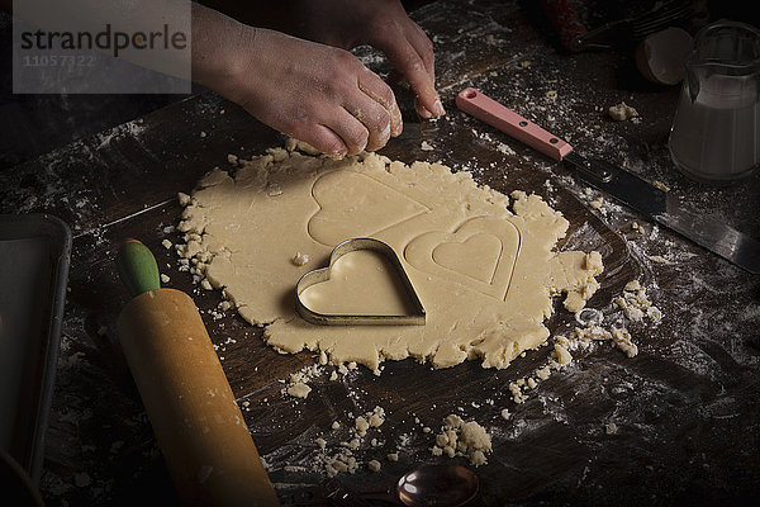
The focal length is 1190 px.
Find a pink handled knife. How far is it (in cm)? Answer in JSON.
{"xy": [618, 184], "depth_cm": 92.6}
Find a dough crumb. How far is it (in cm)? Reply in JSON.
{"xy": [462, 440], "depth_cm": 77.0}
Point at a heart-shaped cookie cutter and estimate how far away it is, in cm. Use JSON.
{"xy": [359, 318], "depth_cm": 82.0}
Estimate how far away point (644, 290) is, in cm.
85.1
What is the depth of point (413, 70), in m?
0.96
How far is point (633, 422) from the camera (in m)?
0.78
